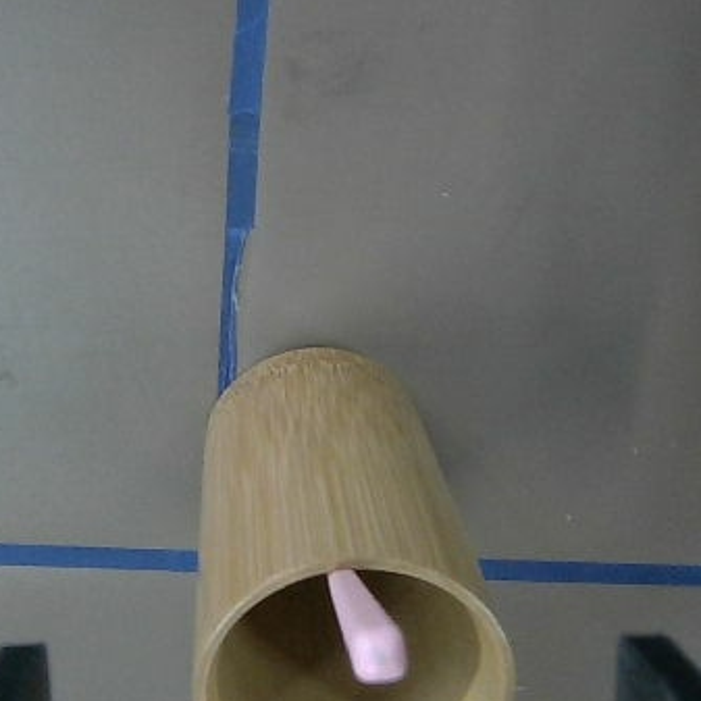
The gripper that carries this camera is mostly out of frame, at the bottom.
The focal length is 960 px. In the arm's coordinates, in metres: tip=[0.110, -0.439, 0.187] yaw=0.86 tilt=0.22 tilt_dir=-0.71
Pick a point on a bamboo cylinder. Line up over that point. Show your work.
Bamboo cylinder: pixel (323, 481)
Spot straight below the gripper: (289, 311)
Offset right in the picture ≈ 0.006 m
Offset up in the picture ≈ -0.020 m
Picture right, in the arm's axes = (cos(yaw), sin(yaw)) = (cos(0.86), sin(0.86)) = (0.652, 0.758)
Picture up, in the arm's axes = (-sin(yaw), cos(yaw)) = (-0.758, 0.652)
Move = offset right × picture right + offset up × picture up = 0.006 × (0.652, 0.758) + (-0.020) × (-0.758, 0.652) = (0.019, -0.008) m
Goal = tip + move = (0.110, -0.439) + (0.019, -0.008) = (0.129, -0.447) m
Distance to move = √(0.019² + (-0.008)²) = 0.021 m
Lined up to begin with (within 0.02 m)? 0.021 ≥ 0.02, so no
